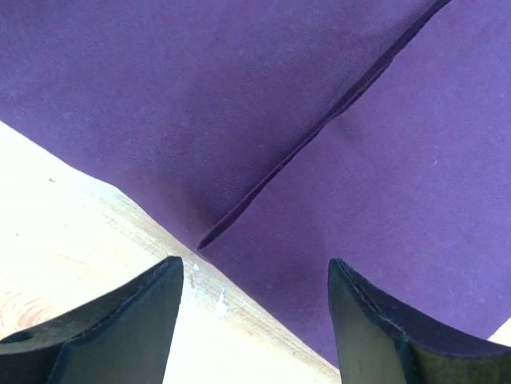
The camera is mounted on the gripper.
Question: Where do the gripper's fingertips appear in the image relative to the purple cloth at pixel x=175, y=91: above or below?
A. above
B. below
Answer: B. below

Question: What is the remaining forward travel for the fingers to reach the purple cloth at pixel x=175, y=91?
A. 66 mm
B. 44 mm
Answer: B. 44 mm

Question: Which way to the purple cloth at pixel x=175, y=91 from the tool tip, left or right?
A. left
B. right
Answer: A. left

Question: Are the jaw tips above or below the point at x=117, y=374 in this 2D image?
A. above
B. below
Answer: A. above

